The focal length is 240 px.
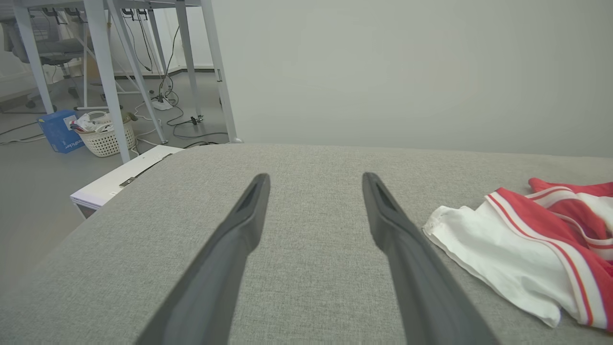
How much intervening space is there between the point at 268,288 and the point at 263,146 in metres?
0.298

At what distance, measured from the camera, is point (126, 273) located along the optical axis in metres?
0.225

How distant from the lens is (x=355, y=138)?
2.241 ft

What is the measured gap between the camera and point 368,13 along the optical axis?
0.509m

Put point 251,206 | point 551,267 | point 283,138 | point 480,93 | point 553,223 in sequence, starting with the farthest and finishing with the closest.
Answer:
point 283,138
point 480,93
point 553,223
point 551,267
point 251,206

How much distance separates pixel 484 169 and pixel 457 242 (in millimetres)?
198

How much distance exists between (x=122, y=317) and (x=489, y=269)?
322 millimetres

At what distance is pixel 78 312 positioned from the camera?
0.194m

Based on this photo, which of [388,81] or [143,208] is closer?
[143,208]

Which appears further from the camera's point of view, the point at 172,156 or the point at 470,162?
the point at 172,156

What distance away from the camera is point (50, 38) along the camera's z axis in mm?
1694

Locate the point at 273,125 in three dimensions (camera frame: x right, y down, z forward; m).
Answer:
(-0.099, -0.120, 0.707)

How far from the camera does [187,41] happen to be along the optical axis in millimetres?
1303

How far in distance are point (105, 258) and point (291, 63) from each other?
0.538 metres

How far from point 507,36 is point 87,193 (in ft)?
3.701

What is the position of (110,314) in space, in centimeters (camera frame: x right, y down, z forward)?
(-16.9, 12.9, 19.2)

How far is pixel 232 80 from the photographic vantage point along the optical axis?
0.652 meters

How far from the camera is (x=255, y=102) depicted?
677 mm

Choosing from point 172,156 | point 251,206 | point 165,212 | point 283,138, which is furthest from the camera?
point 283,138

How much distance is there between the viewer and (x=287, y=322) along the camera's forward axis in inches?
7.31

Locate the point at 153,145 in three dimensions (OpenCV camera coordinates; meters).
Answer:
(-0.826, -0.107, 1.255)

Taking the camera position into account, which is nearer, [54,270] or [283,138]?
[54,270]

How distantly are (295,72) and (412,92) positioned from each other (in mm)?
301
